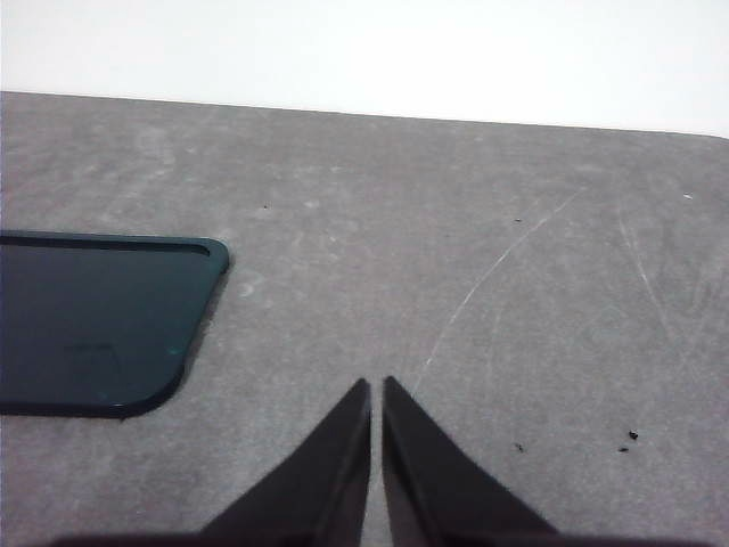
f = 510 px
camera to point <147, 280> longer than camera to point <88, 479>?
Options: No | Yes
Yes
Estimate the true distance between point <191, 212> and point <611, 148>.
Options: 767 mm | 330 mm | 504 mm
504 mm
What's the camera depth reading for point <611, 148>?
Options: 408 mm | 640 mm
640 mm
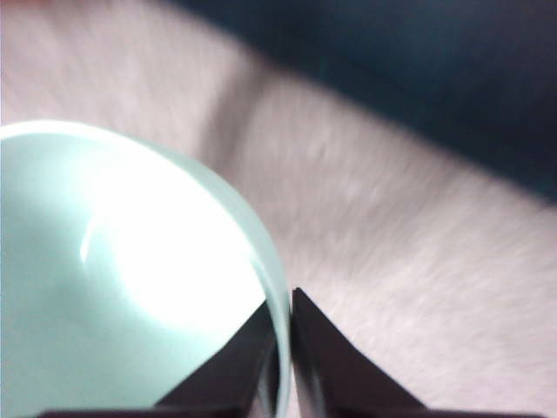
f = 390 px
camera to point <98, 364> longer than camera to point <466, 395>?
Options: Yes | No
No
Estimate the true distance between point <80, 151> and point <466, 395>.
Options: 394 mm | 757 mm | 107 mm | 205 mm
205 mm
What's the camera depth reading for point <80, 151>?
Options: 127 mm | 431 mm | 286 mm | 191 mm
127 mm
